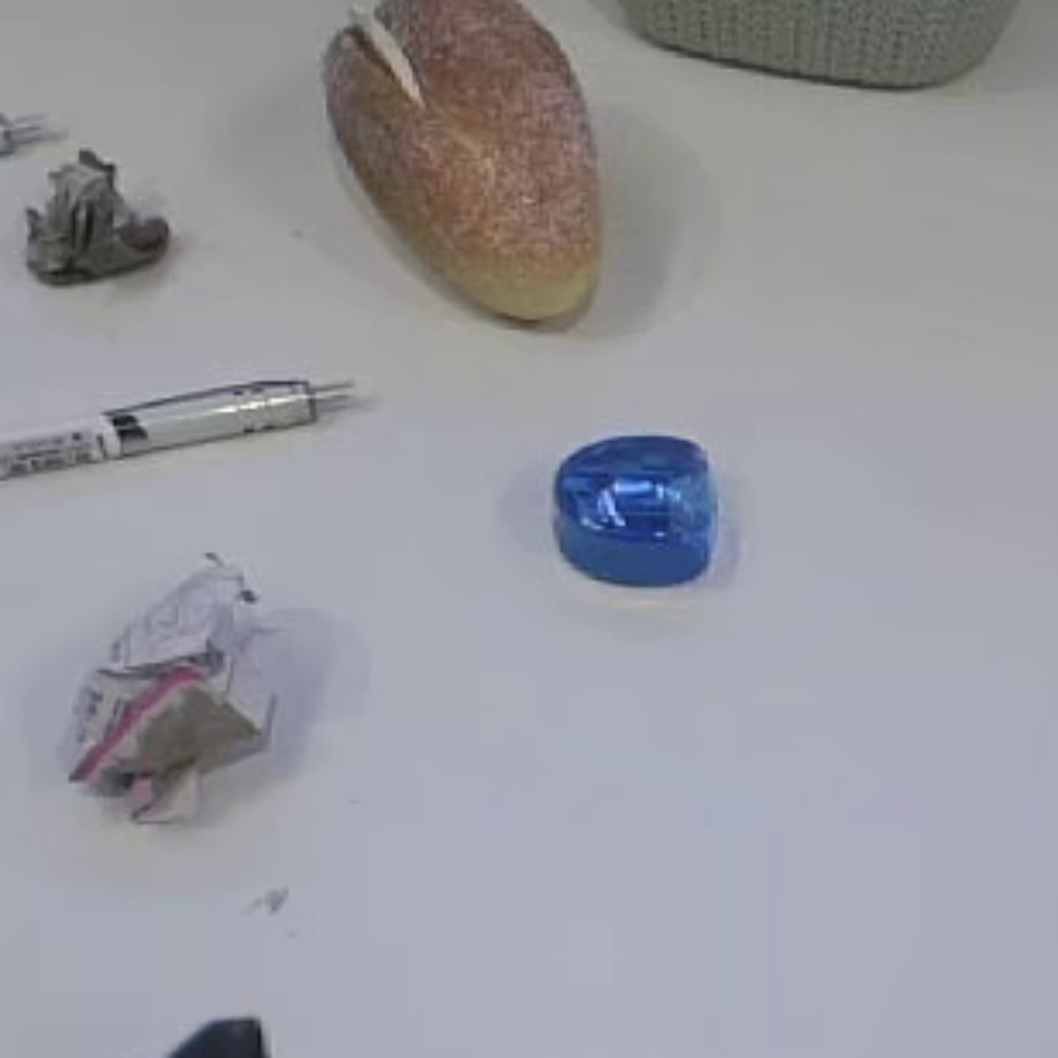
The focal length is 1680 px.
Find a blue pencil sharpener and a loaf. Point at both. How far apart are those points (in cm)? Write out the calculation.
Blue pencil sharpener: pixel (637, 496), depth ≈ 40.5 cm
Loaf: pixel (451, 94), depth ≈ 44.0 cm
Offset across the image ≈ 11.9 cm
Depth offset = 44.0 − 40.5 = 3.5 cm
Straight-line distance = √(offset across the image² + depth offset²) = √(11.9² + 3.5²) = 12.4 cm
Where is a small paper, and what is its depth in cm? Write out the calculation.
Location: (176, 702)
Opposite edges: (89, 788), (256, 629)
Size in pixels = √((256 − 89)² + (788 − 629)²) = 231 px
Real size ≈ 4.9 cm
Distance from the camera = focal length × real size / size in pixels = 1680 × 4.9 / 231 = 35.6 cm
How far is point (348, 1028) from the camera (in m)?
0.345
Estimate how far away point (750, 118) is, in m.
0.522
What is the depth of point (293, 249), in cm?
48.0
